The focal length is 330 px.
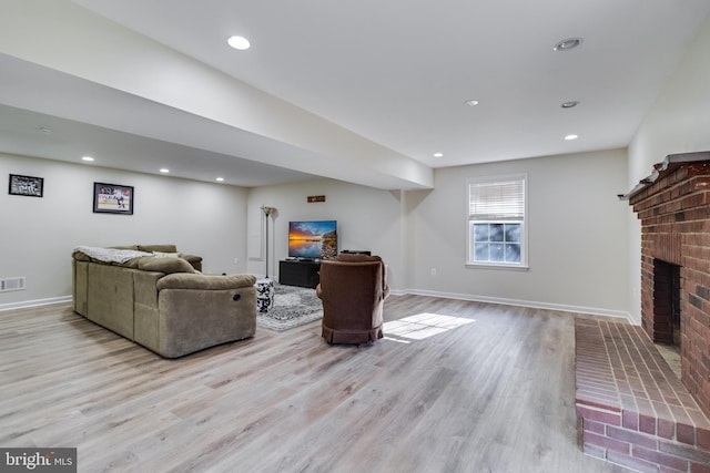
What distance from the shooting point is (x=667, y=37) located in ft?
6.92

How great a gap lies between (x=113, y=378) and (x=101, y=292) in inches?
75.1

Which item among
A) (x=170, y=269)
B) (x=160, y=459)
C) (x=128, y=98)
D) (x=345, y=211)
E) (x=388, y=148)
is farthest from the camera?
(x=345, y=211)

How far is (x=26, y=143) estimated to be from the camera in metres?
4.59

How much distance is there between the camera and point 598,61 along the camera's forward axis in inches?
95.8

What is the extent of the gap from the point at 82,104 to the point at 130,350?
2.40 m

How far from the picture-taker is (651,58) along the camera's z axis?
7.76ft

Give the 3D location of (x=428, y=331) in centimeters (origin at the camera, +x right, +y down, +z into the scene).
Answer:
(92, 119, 411)

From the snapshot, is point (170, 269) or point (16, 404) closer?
point (16, 404)

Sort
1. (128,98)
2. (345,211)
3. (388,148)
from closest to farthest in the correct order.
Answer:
(128,98)
(388,148)
(345,211)

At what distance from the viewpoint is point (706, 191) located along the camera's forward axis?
157cm

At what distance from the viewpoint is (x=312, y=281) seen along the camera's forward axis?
23.5ft

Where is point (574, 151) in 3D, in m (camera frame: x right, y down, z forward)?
(3.29, -1.28, 4.93)

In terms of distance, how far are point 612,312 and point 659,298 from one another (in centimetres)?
229

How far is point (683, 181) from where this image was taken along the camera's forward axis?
68.5 inches

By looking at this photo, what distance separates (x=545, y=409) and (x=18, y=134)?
6.44 meters

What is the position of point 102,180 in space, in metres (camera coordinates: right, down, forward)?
(-4.76, -1.07, 6.20)

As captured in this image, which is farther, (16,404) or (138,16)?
(16,404)

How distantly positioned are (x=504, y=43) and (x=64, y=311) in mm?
6601

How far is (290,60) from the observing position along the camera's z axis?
2.44 m

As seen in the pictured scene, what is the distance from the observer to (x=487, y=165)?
578 centimetres

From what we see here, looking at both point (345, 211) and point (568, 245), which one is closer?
point (568, 245)

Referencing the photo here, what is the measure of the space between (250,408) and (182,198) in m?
6.41
